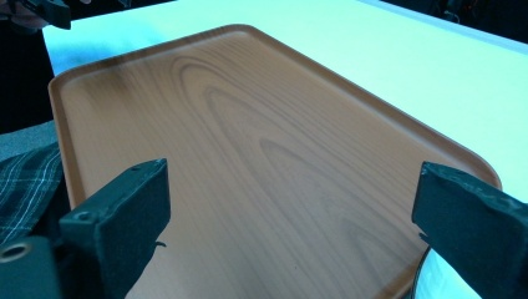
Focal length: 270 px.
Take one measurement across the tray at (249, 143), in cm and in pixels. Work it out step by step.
Real size ≈ 33.0 cm
Edges: (64, 161), (483, 161)
Size in the image = 483 - 64 = 419 px
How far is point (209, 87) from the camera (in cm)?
30.6
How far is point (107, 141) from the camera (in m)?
0.249
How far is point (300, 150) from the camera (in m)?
0.231
